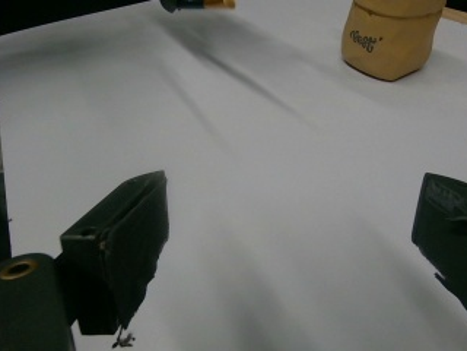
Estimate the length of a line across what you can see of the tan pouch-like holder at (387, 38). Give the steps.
Actual size: about 8.1 cm
Edges: (342, 40), (432, 40)
Apparent size = 432 - 342 = 90 px
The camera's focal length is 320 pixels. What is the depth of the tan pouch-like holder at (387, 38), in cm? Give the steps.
Depth = focal length * actual size / apparent size = 320 * 8.1 / 90 = 28.8 cm
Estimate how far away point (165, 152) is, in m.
0.25
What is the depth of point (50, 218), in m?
0.21
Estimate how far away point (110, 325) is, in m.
0.07
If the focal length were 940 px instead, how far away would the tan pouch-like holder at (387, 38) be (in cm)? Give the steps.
Depth = focal length * actual size / apparent size = 940 * 8.1 / 90 = 84.6 cm
